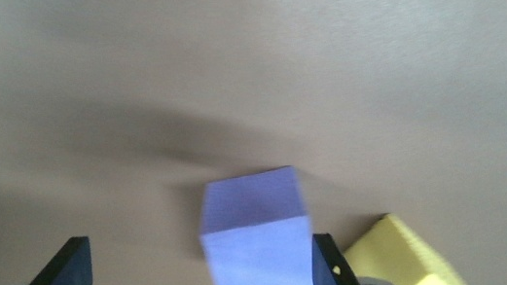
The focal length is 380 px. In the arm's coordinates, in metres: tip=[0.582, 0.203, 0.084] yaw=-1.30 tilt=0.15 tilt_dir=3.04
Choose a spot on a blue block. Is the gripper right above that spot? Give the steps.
Blue block: at (256, 225)
Going straight down, the gripper lands at: (216, 159)
Offset right in the picture ≈ 0.025 m
Offset up in the picture ≈ -0.015 m
Picture right, in the arm's axes = (cos(yaw), sin(yaw)) = (cos(-1.30), sin(-1.30)) = (0.267, -0.964)
Picture up, in the arm's axes = (-sin(yaw), cos(yaw)) = (0.964, 0.267)
Move = offset right · picture right + offset up · picture up = 0.025 · (0.267, -0.964) + (-0.015) · (0.964, 0.267) = (-0.008, -0.028) m
Target = tip + move = (0.582, 0.203) + (-0.008, -0.028) = (0.574, 0.175) m
Length of the move = √((-0.008)² + (-0.028)²) = 0.029 m
Lined up (within 0.02 m)? 0.029 ≥ 0.02, so no
